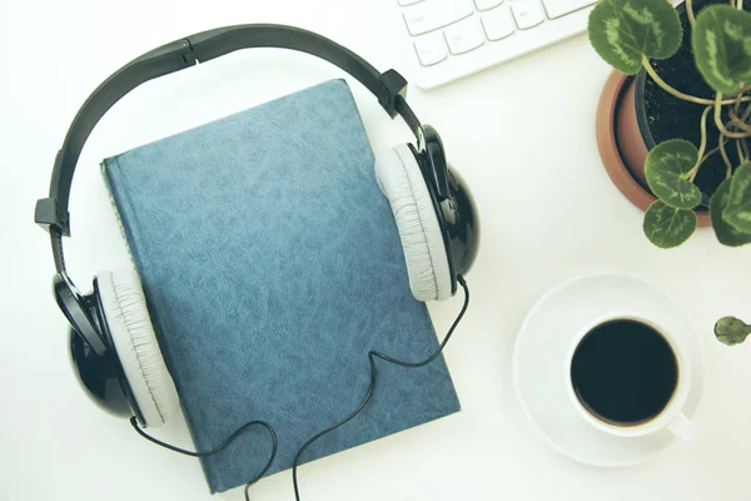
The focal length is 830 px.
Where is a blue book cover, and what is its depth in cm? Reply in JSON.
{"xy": [275, 279], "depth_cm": 50.0}
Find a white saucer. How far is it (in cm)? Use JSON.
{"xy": [556, 345], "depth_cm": 49.1}
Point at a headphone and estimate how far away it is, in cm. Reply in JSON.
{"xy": [120, 298], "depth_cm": 44.9}
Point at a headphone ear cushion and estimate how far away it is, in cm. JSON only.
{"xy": [416, 223], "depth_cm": 44.1}
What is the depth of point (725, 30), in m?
0.368
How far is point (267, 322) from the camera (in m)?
0.500
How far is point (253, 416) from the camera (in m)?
0.501
